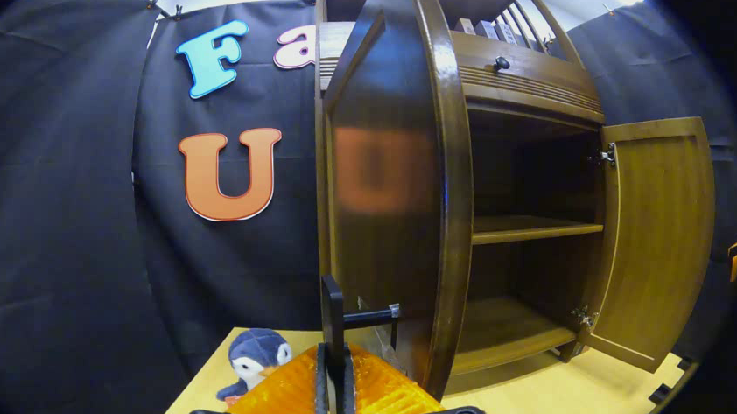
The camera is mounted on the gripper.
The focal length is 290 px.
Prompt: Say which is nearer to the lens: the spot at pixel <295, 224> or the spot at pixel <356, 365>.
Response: The spot at pixel <356, 365>.

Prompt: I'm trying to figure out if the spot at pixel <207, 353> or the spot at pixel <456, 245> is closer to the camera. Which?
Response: The spot at pixel <456, 245>.

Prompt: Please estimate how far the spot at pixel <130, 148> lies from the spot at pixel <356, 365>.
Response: 33.1 inches.

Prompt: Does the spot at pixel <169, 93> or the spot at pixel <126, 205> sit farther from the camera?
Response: The spot at pixel <169, 93>.

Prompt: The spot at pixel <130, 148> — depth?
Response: 22.0 inches.

